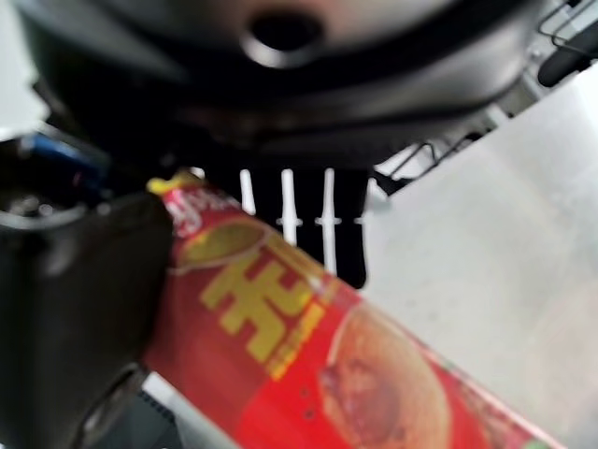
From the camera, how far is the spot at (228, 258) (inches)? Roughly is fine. 3
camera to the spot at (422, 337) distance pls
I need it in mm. 242
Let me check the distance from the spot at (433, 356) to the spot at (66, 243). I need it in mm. 107
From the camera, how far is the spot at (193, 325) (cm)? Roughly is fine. 8
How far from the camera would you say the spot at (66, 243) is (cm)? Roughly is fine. 6
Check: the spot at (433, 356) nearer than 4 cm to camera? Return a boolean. false
